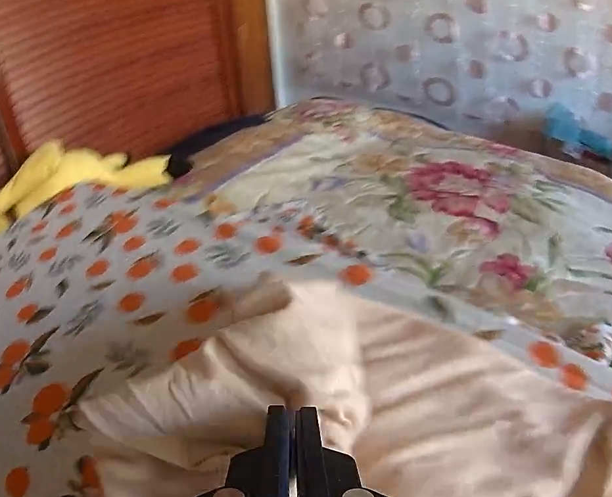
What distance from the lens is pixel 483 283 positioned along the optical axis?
64.0 cm

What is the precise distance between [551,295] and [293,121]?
83.1 cm

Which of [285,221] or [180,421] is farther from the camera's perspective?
[285,221]

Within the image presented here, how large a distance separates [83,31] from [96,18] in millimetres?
45

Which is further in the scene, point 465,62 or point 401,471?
point 465,62

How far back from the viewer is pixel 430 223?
780 mm

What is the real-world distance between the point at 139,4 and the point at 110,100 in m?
0.250

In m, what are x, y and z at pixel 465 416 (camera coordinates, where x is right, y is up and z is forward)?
(0.078, -0.078, 0.173)

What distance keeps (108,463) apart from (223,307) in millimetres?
130

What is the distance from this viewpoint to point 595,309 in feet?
1.879

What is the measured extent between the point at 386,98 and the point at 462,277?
1.406m

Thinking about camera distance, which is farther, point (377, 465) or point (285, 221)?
point (285, 221)

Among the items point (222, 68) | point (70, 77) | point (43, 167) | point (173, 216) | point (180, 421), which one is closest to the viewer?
point (180, 421)

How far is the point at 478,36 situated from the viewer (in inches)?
56.42

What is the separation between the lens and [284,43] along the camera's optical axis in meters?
1.923

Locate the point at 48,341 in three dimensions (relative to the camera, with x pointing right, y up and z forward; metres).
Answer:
(-0.181, -0.059, 0.240)

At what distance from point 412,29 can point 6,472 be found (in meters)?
1.895

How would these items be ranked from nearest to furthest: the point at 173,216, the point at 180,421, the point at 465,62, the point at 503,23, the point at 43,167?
1. the point at 180,421
2. the point at 173,216
3. the point at 43,167
4. the point at 503,23
5. the point at 465,62

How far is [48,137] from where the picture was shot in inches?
27.41

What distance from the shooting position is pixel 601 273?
64.6cm

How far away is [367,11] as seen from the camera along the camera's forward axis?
1.615 m

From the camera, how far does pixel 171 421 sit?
13.7 cm

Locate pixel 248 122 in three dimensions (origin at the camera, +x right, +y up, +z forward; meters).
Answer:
(-0.160, 0.367, 1.132)
